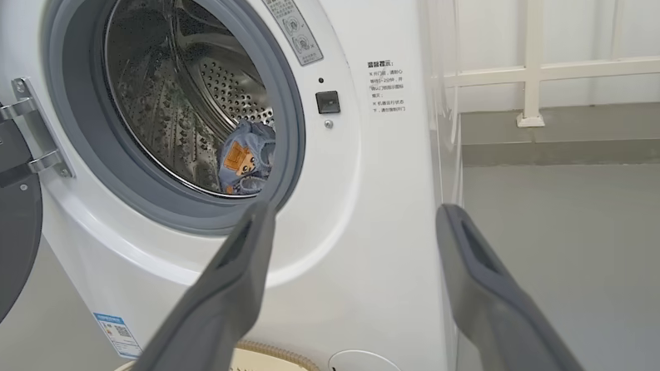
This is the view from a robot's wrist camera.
closer: the spot at (333, 359) or the spot at (529, 167)	spot at (333, 359)
estimated depth of the spot at (341, 229) (cm)	44.5
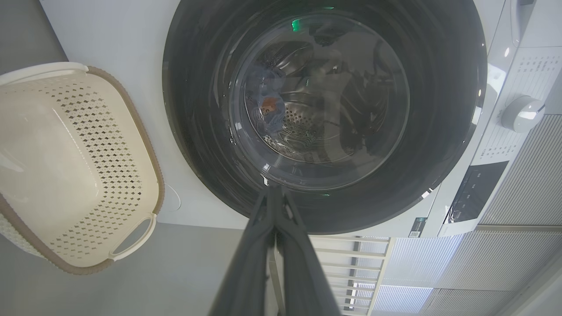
closer: the spot at (500, 14) or the spot at (107, 292)	spot at (500, 14)
estimated depth of the spot at (340, 225) (cm)	41.9
